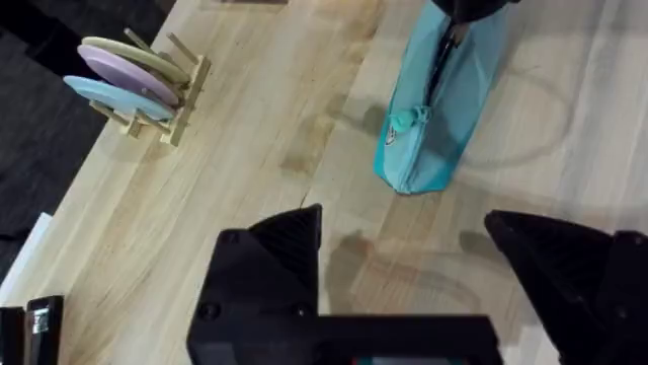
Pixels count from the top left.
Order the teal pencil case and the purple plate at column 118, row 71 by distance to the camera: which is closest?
the teal pencil case
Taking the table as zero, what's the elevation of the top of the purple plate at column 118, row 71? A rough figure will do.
5 inches
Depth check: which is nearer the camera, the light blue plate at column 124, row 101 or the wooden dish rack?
the light blue plate
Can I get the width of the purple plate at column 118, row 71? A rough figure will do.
1 inch
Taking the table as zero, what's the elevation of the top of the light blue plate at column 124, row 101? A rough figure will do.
4 inches
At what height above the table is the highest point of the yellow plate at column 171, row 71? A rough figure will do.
5 inches
